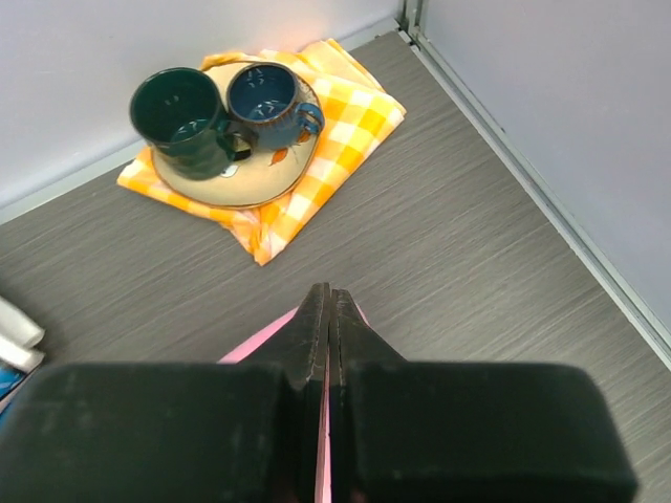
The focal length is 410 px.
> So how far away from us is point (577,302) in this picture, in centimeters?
41.6 centimetres.
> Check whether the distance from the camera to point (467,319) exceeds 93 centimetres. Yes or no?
No.
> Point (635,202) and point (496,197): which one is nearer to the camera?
Point (635,202).
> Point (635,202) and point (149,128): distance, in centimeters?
47.6 centimetres.
